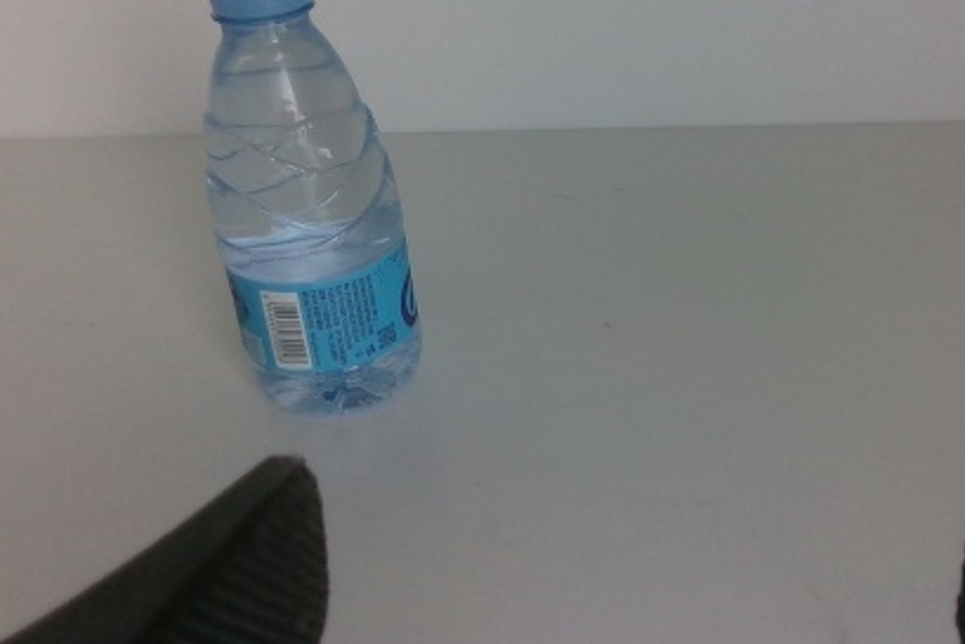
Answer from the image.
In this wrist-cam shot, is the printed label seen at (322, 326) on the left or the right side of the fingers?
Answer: left
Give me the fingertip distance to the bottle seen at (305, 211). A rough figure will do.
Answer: ~0.27 m
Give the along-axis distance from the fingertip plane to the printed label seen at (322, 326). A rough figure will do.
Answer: ~0.25 m
